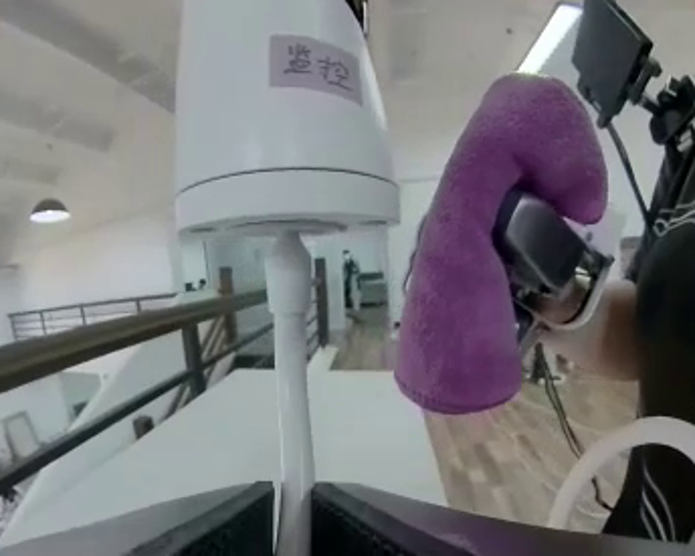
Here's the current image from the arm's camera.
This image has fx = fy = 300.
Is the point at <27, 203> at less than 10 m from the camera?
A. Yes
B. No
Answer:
A
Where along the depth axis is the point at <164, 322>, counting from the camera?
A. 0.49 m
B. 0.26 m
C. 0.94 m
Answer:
C
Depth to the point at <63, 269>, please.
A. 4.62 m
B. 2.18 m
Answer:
A
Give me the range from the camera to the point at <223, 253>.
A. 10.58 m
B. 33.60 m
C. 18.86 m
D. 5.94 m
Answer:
D
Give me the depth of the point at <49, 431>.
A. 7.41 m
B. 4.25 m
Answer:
B
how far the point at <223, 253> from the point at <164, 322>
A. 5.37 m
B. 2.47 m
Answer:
A
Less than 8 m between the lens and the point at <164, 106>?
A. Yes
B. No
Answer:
A
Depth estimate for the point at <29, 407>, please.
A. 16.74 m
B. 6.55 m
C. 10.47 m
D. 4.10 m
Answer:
D
